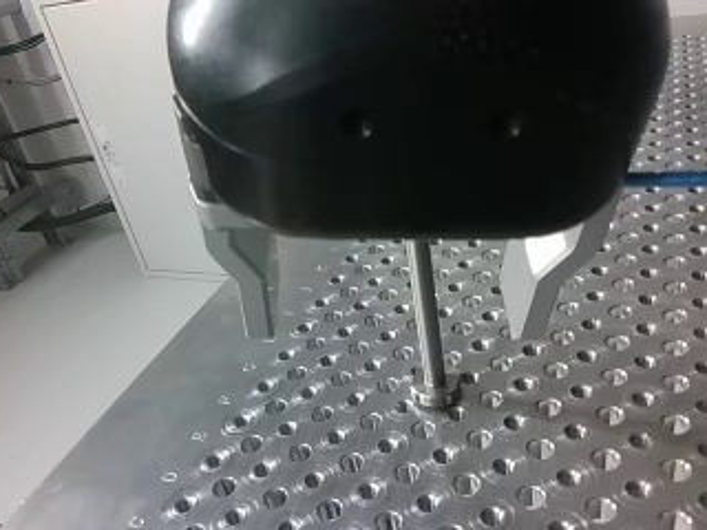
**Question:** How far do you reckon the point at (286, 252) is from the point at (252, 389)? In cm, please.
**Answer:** Around 11.2 cm, point to point.

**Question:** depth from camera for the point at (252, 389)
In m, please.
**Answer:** 0.273 m from the camera.

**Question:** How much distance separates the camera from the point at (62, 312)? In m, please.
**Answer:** The camera is 1.724 m from the point at (62, 312).

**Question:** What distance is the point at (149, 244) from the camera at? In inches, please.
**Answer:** Approximately 68.6 in.

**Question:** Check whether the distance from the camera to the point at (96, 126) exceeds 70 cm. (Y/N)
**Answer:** Y

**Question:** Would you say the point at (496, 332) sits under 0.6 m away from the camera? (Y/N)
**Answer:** Y

